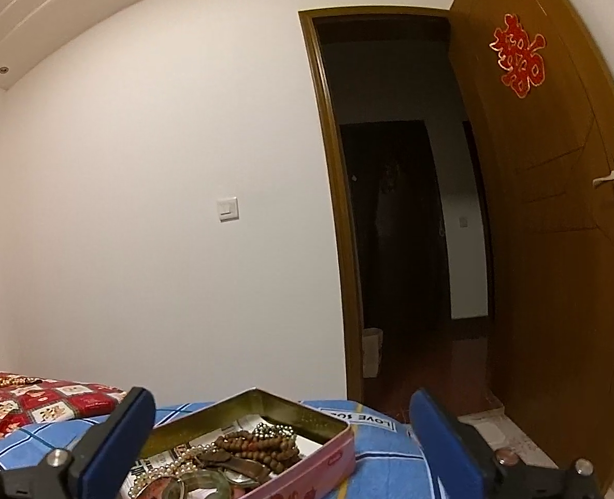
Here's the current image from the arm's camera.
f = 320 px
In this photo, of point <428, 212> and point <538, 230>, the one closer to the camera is point <538, 230>.
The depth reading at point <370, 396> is 166 centimetres.
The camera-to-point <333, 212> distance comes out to 132 centimetres.
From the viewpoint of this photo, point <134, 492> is 19 centimetres away.
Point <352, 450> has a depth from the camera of 23 centimetres.
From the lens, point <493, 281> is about 275 centimetres away.
